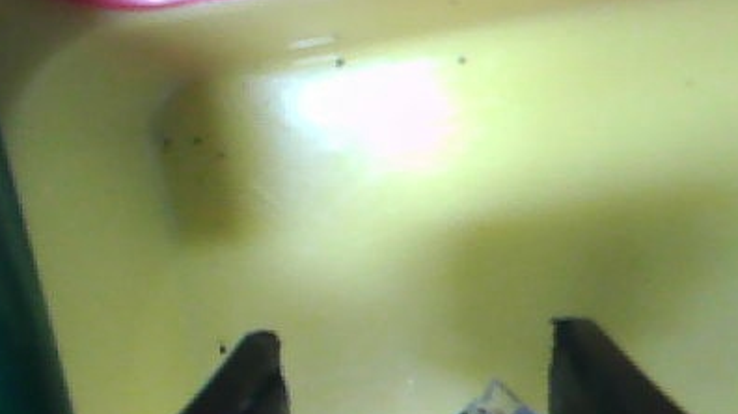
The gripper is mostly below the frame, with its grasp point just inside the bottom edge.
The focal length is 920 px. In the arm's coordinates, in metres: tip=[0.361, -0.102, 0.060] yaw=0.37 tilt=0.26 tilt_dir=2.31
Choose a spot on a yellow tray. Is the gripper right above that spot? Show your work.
Yellow tray: at (718, 135)
Spot straight below the gripper: (456, 298)
Error right in the picture ≈ 0.044 m
Error up in the picture ≈ 0.029 m
Picture right, in the arm's axes = (cos(yaw), sin(yaw)) = (cos(0.37), sin(0.37)) = (0.932, 0.362)
Picture up, in the arm's axes = (-sin(yaw), cos(yaw)) = (-0.362, 0.932)
Move = error right × picture right + error up × picture up = 0.044 × (0.932, 0.362) + 0.029 × (-0.362, 0.932) = (0.031, 0.043) m
Goal = tip + move = (0.361, -0.102) + (0.031, 0.043) = (0.392, -0.059) m
Distance to move = √(0.031² + 0.043²) = 0.053 m
Lined up (within 0.02 m)? 0.053 ≥ 0.02, so no
